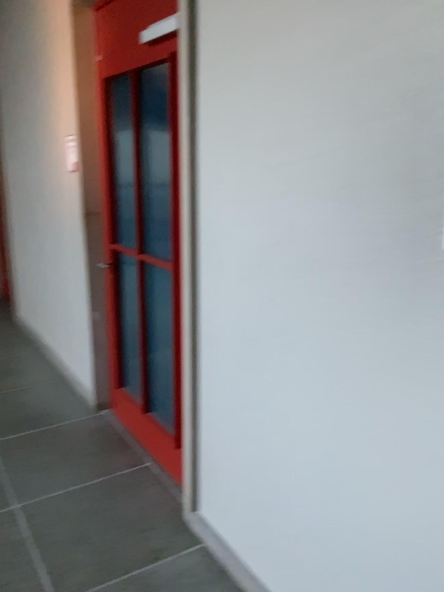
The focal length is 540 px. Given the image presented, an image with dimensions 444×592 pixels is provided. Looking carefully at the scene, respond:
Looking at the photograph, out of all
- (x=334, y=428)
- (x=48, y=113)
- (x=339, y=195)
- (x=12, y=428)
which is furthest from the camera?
(x=48, y=113)

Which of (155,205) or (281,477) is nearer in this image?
(281,477)

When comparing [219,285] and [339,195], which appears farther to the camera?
[219,285]

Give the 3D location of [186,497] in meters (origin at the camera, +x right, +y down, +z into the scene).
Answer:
(-0.16, 0.91, 2.45)

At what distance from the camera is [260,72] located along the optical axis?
1.67 meters

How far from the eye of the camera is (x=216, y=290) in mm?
2074

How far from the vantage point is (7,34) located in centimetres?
435

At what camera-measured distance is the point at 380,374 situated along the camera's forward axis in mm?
1405

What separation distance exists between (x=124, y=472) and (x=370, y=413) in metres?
1.70

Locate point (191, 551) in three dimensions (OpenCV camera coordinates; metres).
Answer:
(-0.13, 1.05, 2.23)

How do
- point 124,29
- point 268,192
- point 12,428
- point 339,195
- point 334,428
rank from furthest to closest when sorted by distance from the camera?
point 12,428 → point 124,29 → point 268,192 → point 334,428 → point 339,195

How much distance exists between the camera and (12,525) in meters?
2.38

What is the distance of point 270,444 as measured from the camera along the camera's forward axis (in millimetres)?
1903

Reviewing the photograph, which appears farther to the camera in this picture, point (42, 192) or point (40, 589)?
point (42, 192)

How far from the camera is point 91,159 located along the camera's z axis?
10.7ft

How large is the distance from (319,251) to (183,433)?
118 centimetres

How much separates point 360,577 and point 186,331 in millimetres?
1094

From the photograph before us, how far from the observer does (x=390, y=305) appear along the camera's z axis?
134cm

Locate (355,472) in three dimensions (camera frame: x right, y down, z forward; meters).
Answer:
(0.38, 0.50, 1.54)

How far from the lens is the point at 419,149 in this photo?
1.21 m

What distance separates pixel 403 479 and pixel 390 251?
58 centimetres

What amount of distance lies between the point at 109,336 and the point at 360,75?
8.00ft

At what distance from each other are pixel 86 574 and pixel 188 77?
1939 millimetres
